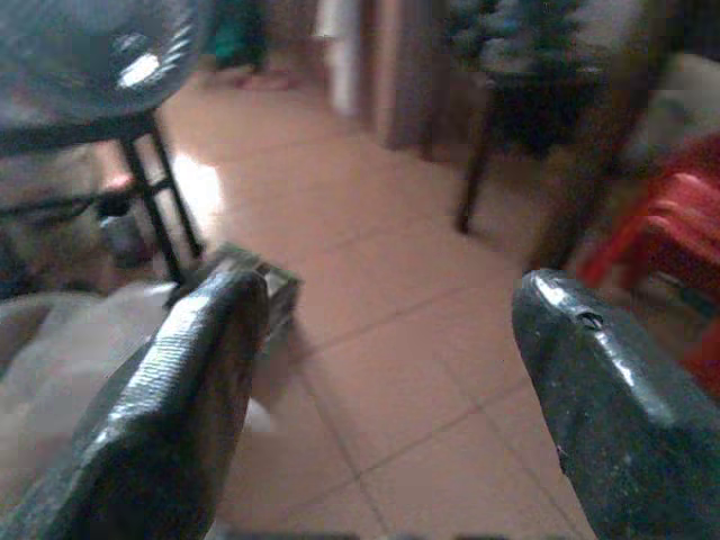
the surface at x=347, y=478 depth value ... 0.766 metres
the surface at x=312, y=437 z distance from camera ... 0.810 metres
closer to viewer the surface at x=225, y=347 vs the surface at x=60, y=79 ... The surface at x=225, y=347
the surface at x=37, y=61 depth ... 0.468 metres
Distance (the surface at x=60, y=79, the surface at x=225, y=347) ... 0.550 metres
depth reading for the surface at x=602, y=161 ... 0.865 metres
the surface at x=642, y=99 range from camera ... 0.853 metres
